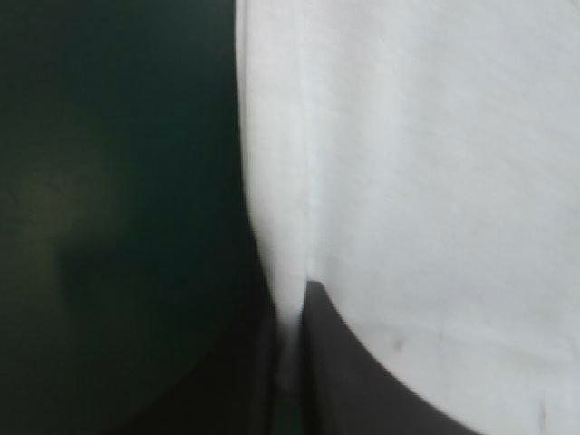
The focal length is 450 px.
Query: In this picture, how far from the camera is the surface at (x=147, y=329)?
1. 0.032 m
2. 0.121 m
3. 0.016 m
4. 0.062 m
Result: 2.
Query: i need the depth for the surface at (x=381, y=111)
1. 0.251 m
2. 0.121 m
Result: 2.
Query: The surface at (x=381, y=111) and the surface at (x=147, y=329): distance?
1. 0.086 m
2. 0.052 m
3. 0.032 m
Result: 1.
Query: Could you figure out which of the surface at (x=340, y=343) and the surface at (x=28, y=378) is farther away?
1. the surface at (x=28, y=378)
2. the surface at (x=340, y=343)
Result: 1.
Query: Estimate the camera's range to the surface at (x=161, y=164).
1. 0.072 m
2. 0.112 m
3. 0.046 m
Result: 2.
